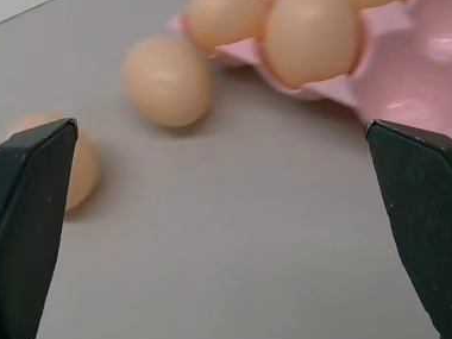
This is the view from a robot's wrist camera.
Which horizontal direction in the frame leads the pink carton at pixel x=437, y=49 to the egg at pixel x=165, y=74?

left

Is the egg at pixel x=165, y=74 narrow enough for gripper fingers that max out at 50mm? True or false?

true

